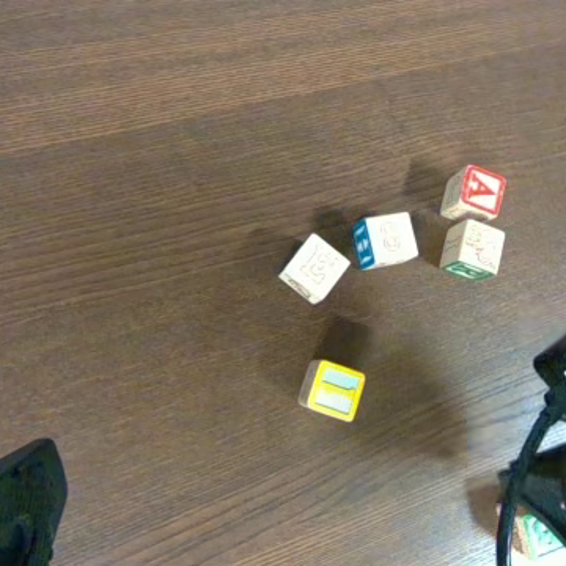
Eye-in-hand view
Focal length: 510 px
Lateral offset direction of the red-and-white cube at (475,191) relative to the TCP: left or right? Right, as far as I can tell.
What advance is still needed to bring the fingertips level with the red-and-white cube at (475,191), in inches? Still 10.7 inches.
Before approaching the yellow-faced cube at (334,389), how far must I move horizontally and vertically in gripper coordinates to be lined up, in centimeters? The alignment correction needed for the yellow-faced cube at (334,389) in gripper coordinates is 1.0 centimeters right and 11.9 centimeters down.
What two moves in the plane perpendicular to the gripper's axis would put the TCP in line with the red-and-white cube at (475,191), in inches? To center the red-and-white cube at (475,191) on the tool axis, the gripper moves 4.3 inches right and 1.0 inches down.
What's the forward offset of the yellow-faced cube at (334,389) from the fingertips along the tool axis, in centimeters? 17.6 centimeters more.
